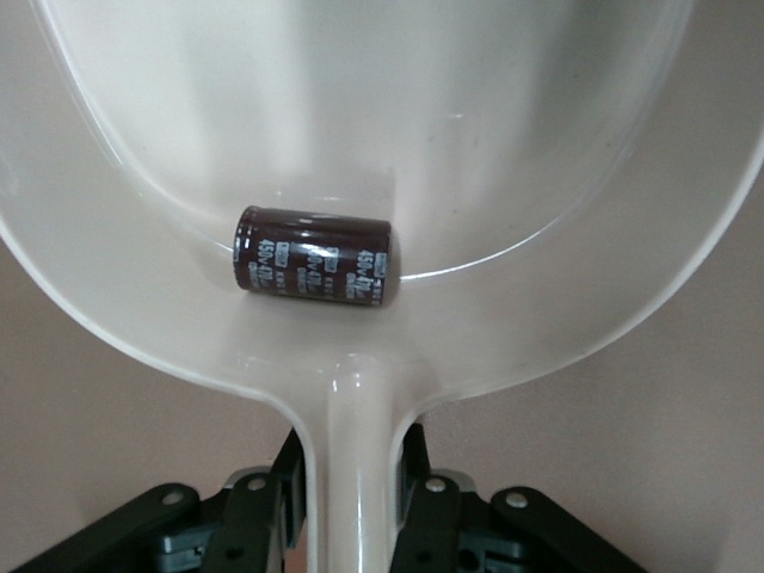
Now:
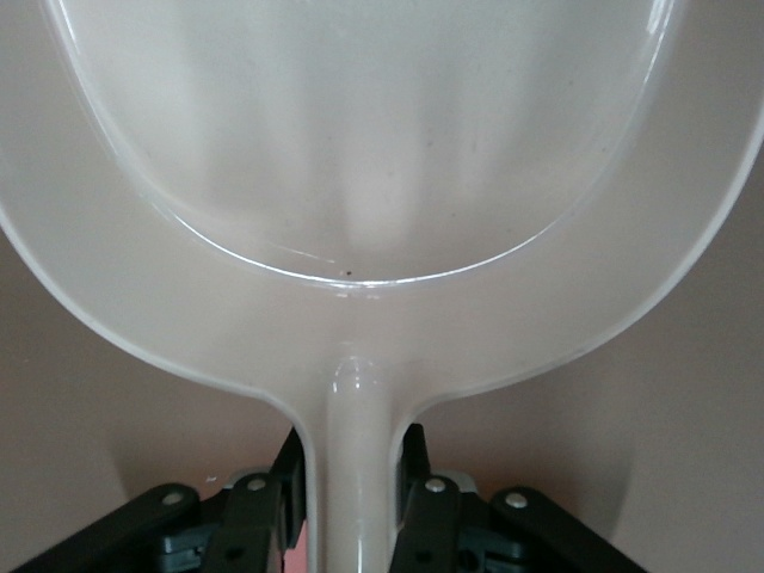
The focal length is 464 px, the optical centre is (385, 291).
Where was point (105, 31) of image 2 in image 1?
out of view
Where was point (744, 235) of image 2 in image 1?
out of view
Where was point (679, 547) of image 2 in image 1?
out of view
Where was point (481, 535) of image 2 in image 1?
on the gripper
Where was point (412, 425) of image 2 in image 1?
on the gripper
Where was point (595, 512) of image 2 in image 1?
out of view
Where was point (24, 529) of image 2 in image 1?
out of view
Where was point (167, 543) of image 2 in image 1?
on the gripper
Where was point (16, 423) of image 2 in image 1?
out of view
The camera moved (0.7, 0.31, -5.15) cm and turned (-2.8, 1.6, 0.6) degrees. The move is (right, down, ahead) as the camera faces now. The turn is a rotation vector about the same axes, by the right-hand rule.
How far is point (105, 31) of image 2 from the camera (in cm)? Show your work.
Match in image 1: out of view, so can't triangulate
Depth by eye ~ 15.1 cm
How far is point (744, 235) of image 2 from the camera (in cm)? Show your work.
Match in image 1: out of view, so can't triangulate
Depth by eye ~ 22.7 cm
